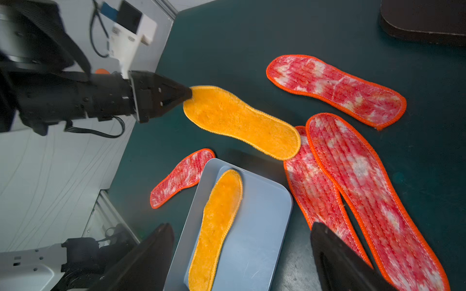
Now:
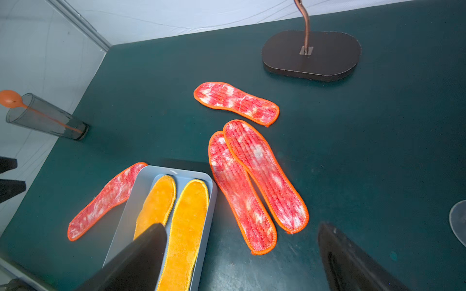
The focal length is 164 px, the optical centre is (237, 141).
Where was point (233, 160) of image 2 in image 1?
[318, 170]
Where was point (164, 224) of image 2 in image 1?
[230, 224]
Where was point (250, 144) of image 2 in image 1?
[346, 153]
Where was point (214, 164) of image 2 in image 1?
[290, 169]
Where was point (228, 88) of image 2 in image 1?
[317, 64]
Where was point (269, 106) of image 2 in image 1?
[386, 97]
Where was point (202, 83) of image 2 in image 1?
[278, 56]
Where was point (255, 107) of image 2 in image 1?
[359, 96]
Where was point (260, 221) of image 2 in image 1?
hidden
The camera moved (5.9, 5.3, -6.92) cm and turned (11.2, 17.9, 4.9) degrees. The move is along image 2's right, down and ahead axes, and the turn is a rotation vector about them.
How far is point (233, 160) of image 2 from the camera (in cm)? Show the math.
Match in image 1: (318, 170)
Lens distortion: small
Without the rotation = (318, 170) rotated by (-11.2, -17.9, -4.9) degrees = (267, 195)
Parallax in y = 195 − 160 = 35 px
Pixels from centre = 195 − 141 = 54 px
Depth = (focal length × move down − pixels from centre × move ahead) / parallax = (164 × 5.3 − 54 × (-6.92)) / 35 = (869.2 − (-373.68)) / 35 = 1242.88 / 35 = 35.5 cm
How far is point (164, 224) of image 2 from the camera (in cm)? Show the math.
Match in image 1: (230, 224)
Lens distortion: small, but non-square pixels can throw off triangulation
Depth by eye ≈ 32.8 cm
